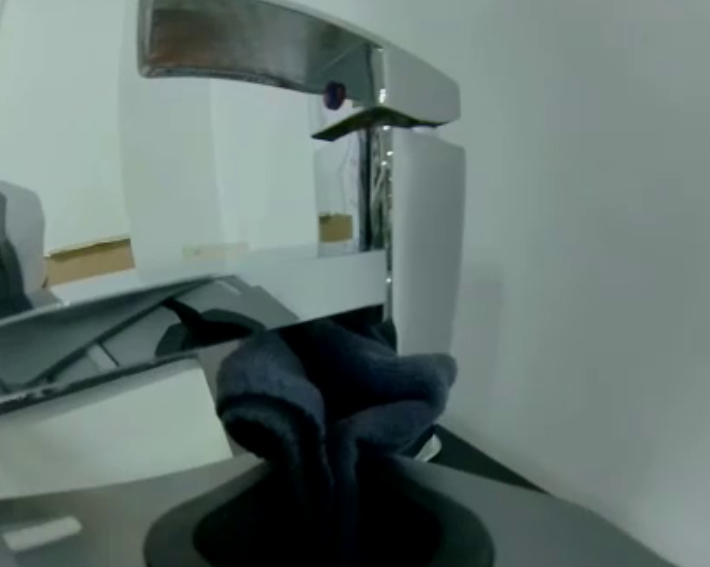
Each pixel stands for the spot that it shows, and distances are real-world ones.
> Give me the direct distance from the point at [136, 269] to the point at [508, 238]. Roughly is fine.
approx. 607 mm
> Could you check if the point at [532, 131] is closer to the camera than 200 mm?
yes
> distance camera the point at [527, 213]
Roughly is fine.
approx. 113 mm
> What's the camera's distance to the point at [222, 102]? Roughly is fine.
approx. 415 mm
> What is the distance between the camera and the point at [513, 375]? Roughly is fine.
approx. 126 mm
> I'm trying to figure out if the point at [508, 238] or the point at [136, 269] is closer to the camera. Which?
the point at [508, 238]
